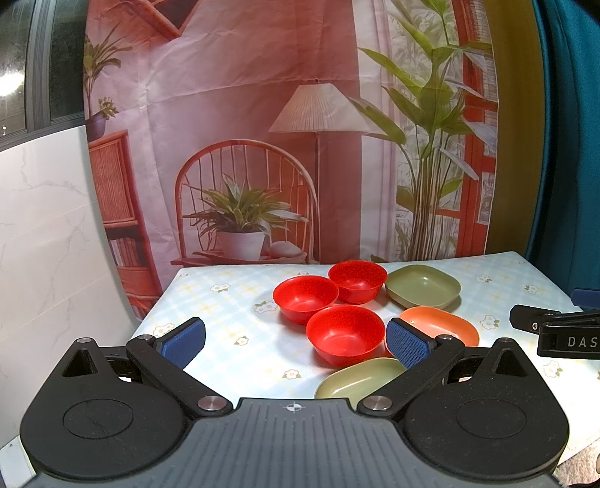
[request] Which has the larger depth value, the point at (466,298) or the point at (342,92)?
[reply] the point at (342,92)
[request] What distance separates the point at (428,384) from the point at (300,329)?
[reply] roughly 16.9in
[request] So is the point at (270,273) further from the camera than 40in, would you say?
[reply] no
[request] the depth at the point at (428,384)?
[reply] roughly 2.6in
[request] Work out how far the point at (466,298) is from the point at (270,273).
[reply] roughly 17.9in
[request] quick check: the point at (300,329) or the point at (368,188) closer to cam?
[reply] the point at (300,329)
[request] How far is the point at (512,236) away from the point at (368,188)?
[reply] roughly 21.0in
